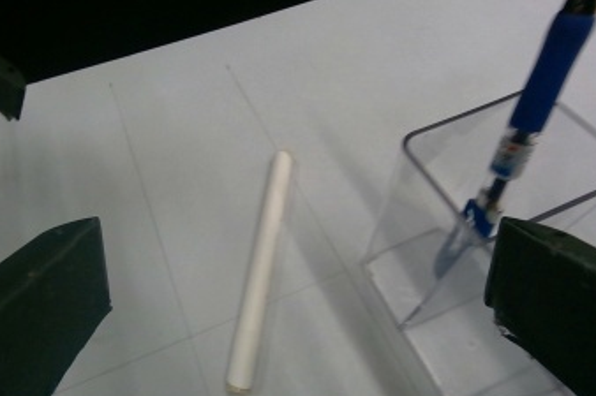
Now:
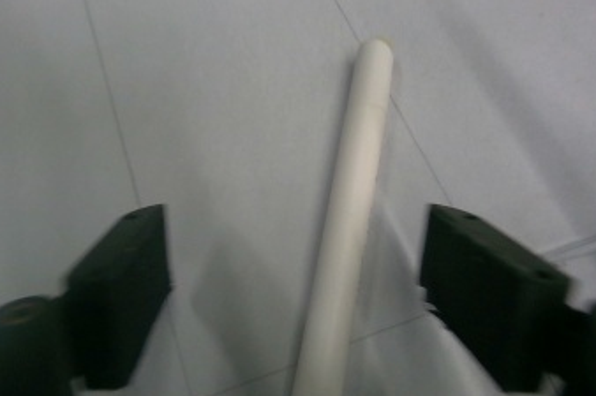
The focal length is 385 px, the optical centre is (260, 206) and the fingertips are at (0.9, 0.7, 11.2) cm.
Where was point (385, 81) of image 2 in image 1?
[286, 172]
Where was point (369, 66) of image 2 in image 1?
[277, 164]
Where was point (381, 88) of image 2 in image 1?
[283, 175]
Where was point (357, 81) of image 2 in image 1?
[272, 172]
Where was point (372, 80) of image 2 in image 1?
[278, 171]
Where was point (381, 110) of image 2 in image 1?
[283, 185]
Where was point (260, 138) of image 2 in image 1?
[223, 204]
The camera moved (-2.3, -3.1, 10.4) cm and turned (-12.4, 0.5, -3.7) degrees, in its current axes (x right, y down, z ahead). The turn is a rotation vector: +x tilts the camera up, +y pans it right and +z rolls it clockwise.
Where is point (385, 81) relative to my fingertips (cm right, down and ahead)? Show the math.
In image 1: (286, 172)
Lens distortion: small
Without the rotation = (286, 172) rotated by (12.4, -0.5, 3.7) degrees = (289, 87)
Parallax in x = 289 - 385 = -96 px
Pixels from centre = 289 - 260 = 29 px
Depth = (focal length × move right - pixels from centre × move ahead) / parallax = (385 × (-2.3) - 29 × 10.4) / (-96) = (-885.5 - 301.6) / (-96) = -1187.1 / (-96) = 12.4 cm
Right of the camera = (x - centre x) × depth / focal length = (385 - 260) × 12.4 / 385 = 4.0 cm
Down from the camera = (y - centre y) × depth / focal length = (81 - 206) × 12.4 / 385 = -4.0 cm
From the fingertips = (right, down, depth) - fingertips = (4.0, -4.0, 12.4) - (0.9, 0.7, 11.2) = (3.1, -4.7, 1.2) cm
Would the fingertips close on that exact spot? no
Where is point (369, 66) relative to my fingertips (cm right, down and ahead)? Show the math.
In image 1: (277, 164)
Lens distortion: small
Without the rotation = (277, 164) rotated by (12.4, -0.5, 3.7) degrees = (280, 77)
Parallax in x = 280 - 369 = -89 px
Pixels from centre = 280 - 260 = 20 px
Depth = (focal length × move right - pixels from centre × move ahead) / parallax = (385 × (-2.3) - 20 × 10.4) / (-89) = (-885.5 - 208) / (-89) = -1093.5 / (-89) = 12.3 cm
Right of the camera = (x - centre x) × depth / focal length = (369 - 260) × 12.3 / 385 = 3.5 cm
Down from the camera = (y - centre y) × depth / focal length = (66 - 206) × 12.3 / 385 = -4.5 cm
From the fingertips = (right, down, depth) - fingertips = (3.5, -4.5, 12.3) - (0.9, 0.7, 11.2) = (2.6, -5.2, 1.1) cm
Would the fingertips close on that exact spot? no
